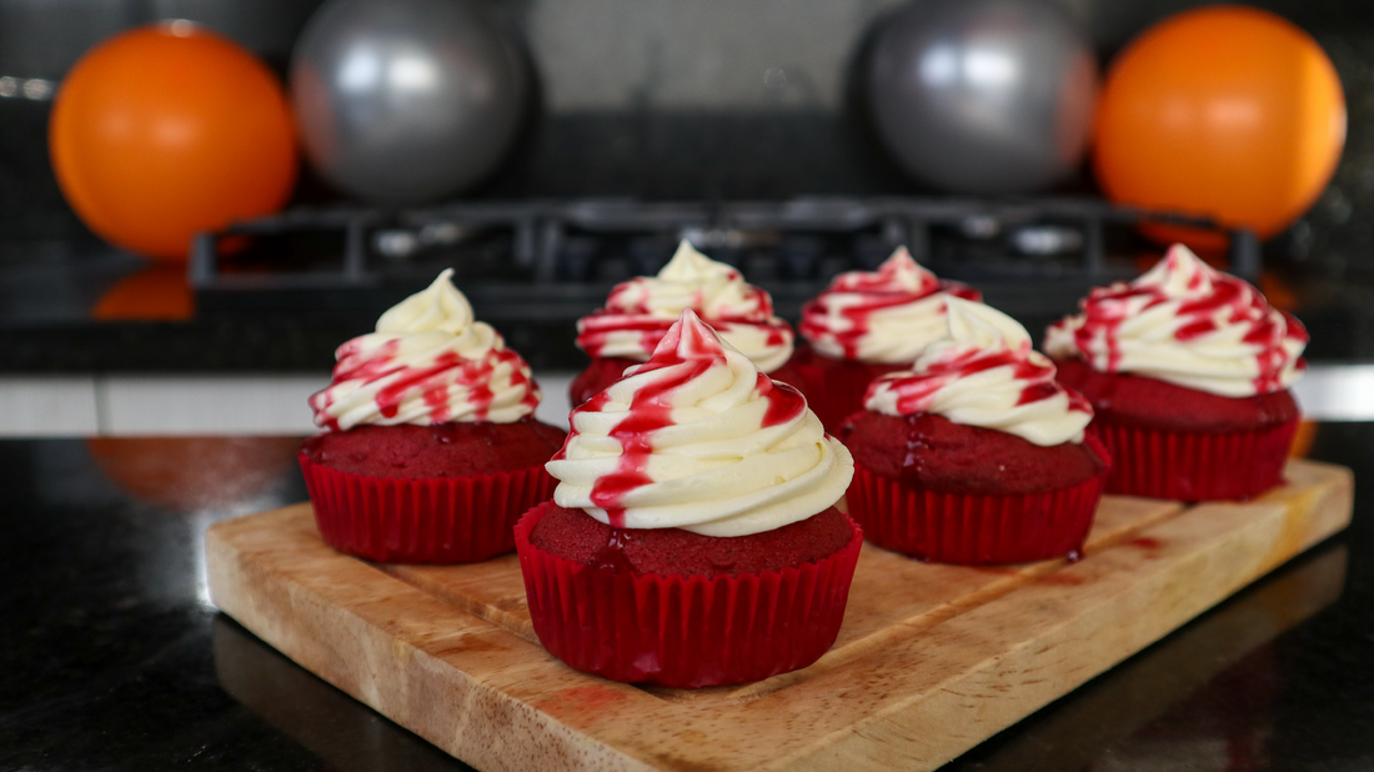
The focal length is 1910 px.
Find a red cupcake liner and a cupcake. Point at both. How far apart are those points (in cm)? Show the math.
Red cupcake liner: at (683, 617), depth ≈ 41.9 cm
Cupcake: at (691, 524), depth ≈ 41.8 cm
Gap across the image ≈ 2.1 cm
Depth gap = 41.9 − 41.8 = 0.1 cm
Distance = √(gap across the image² + depth gap²) = √(2.1² + 0.1²) = 2.1 cm
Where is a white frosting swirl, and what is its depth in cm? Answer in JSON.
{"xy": [698, 444], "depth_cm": 42.2}
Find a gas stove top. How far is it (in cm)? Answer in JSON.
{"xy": [635, 239], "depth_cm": 96.0}
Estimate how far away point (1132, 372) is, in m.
0.577
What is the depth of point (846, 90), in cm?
108.7
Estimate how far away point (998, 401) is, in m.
0.505
